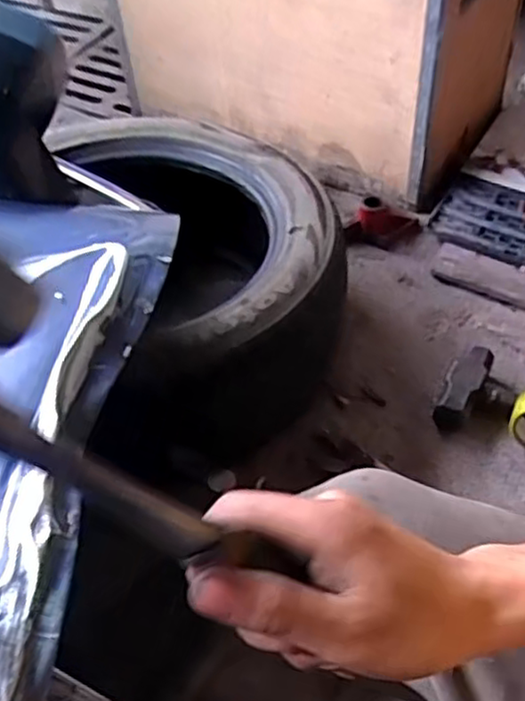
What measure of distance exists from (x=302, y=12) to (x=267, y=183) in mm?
344

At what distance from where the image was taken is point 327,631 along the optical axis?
24.0 centimetres

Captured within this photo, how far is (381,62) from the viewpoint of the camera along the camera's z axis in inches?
46.96

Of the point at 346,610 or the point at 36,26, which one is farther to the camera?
the point at 36,26

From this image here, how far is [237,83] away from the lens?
4.542 feet

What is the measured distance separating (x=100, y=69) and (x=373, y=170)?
755 mm

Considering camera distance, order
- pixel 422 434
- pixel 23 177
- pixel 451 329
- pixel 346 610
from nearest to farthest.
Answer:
pixel 346 610 → pixel 23 177 → pixel 422 434 → pixel 451 329

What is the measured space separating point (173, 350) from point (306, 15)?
0.720 meters

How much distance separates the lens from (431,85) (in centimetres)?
117.6

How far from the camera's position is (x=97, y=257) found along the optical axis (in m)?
0.589

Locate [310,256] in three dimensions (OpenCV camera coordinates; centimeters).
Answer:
(6.6, -10.8, 91.1)

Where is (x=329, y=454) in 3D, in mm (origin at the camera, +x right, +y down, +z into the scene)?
(97, 153, 946)

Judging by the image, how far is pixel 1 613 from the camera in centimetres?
34.7

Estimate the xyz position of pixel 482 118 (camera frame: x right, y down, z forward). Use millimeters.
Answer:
(415, -410, 1346)

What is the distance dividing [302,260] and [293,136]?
1.832ft

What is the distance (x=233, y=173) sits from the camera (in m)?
1.088

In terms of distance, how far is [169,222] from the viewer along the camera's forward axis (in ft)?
2.229

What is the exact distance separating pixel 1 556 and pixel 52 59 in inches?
23.47

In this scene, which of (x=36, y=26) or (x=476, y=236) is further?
(x=476, y=236)

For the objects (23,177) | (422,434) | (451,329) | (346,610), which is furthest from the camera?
(451,329)

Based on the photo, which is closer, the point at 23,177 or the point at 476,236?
the point at 23,177

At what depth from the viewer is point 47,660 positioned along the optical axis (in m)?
0.341

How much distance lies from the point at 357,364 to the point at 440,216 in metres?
0.373
